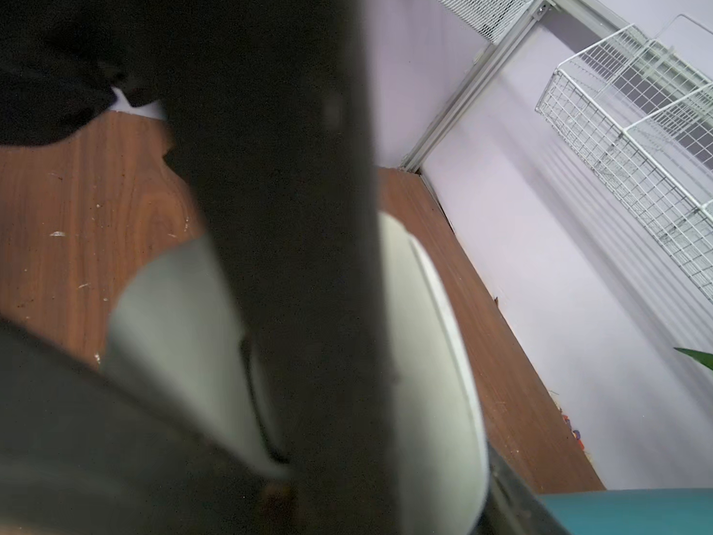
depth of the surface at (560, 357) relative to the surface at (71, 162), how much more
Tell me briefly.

My estimate is 25.5 centimetres.

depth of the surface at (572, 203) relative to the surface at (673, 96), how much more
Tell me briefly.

My estimate is 10.9 centimetres.

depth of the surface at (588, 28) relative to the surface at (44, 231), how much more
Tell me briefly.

My estimate is 28.3 centimetres.

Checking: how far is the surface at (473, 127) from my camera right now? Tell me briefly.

The camera is 72.8 centimetres from the surface at (473, 127).

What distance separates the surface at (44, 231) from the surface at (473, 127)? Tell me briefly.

Roughly 74.7 centimetres.

